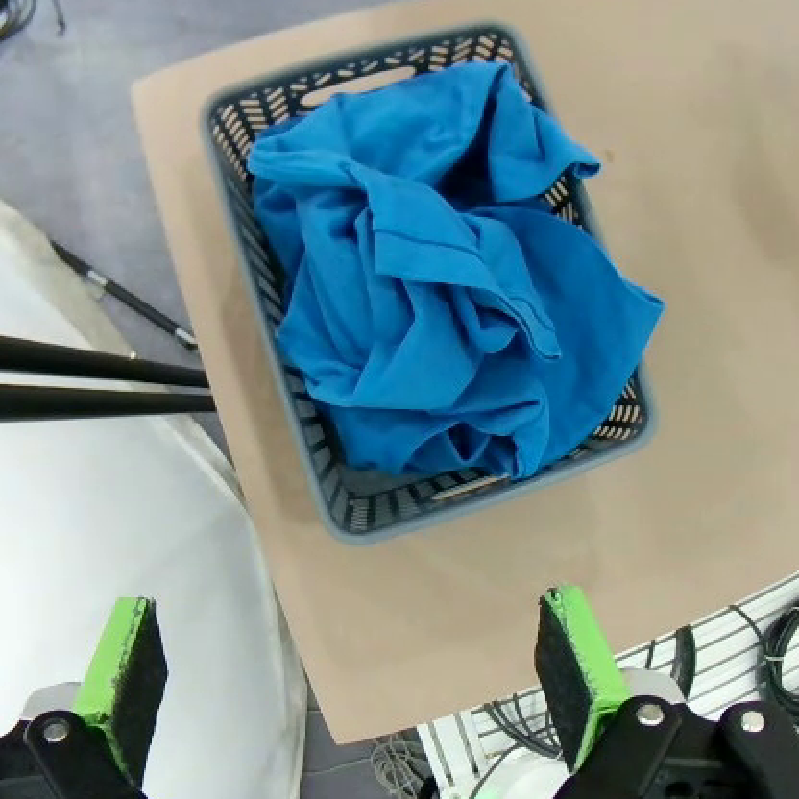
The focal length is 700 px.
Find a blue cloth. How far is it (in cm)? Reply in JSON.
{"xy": [461, 331], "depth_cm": 38.2}
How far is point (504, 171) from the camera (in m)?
0.42
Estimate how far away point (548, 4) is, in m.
0.54
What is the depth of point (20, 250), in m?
1.36
